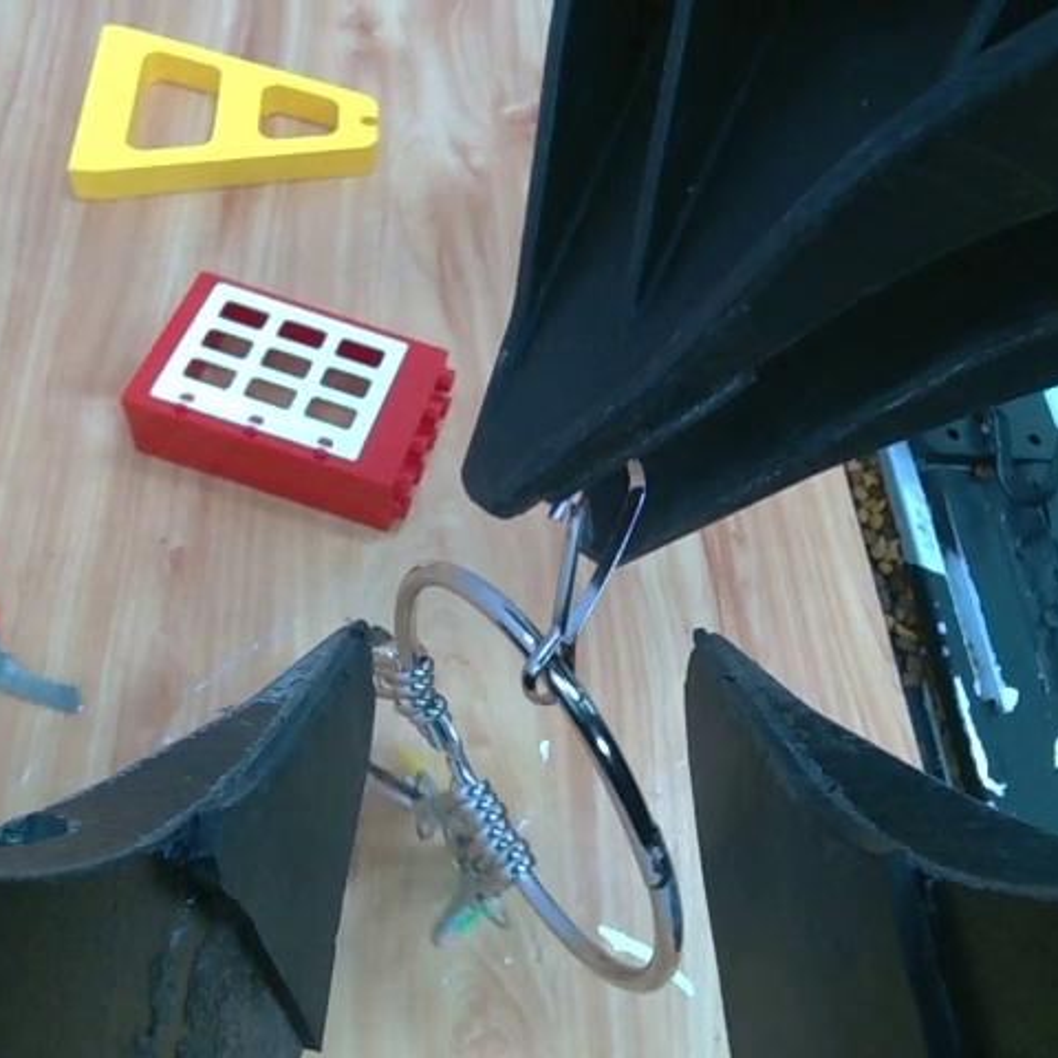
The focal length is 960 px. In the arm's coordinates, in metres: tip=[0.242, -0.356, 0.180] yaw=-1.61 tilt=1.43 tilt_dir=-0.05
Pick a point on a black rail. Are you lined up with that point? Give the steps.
Black rail: pixel (1021, 574)
Where the gripper would land if lowered straight down: (459, 869)
Error right in the image: about 0.225 m
Error up in the image: about 0.126 m
Image right, in the arm's axes = (cos(yaw), sin(yaw)) = (cos(-1.61), sin(-1.61)) = (-0.039, -0.999)
Image up, in the arm's axes = (-sin(yaw), cos(yaw)) = (0.999, -0.039)
Move = error right * image right + error up * image up = 0.225 * (-0.039, -0.999) + 0.126 * (0.999, -0.039) = (0.117, -0.230) m
Goal = tip + move = (0.242, -0.356) + (0.117, -0.230) = (0.359, -0.586) m
Length of the move = sqrt(0.117^2 + (-0.230)^2) = 0.258 m
Lined up (within 0.02 m)? 0.258 >= 0.02, so no
